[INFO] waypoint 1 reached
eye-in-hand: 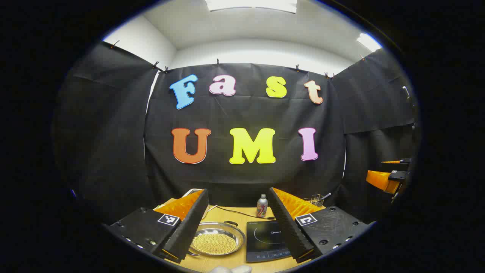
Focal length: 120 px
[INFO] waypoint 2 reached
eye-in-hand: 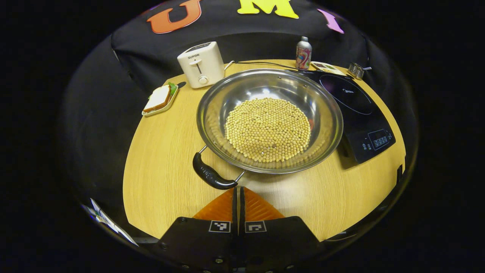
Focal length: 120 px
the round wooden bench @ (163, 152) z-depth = 0.238 metres.
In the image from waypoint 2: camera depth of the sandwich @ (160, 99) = 0.313 metres.
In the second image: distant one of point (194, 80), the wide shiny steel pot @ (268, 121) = Point (194, 80).
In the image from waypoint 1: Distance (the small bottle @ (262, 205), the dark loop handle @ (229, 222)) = 0.202 metres.
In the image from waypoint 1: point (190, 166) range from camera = 0.829 metres.
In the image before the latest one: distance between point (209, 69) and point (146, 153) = 1.022 metres.
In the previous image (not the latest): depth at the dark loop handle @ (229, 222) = 0.497 metres.
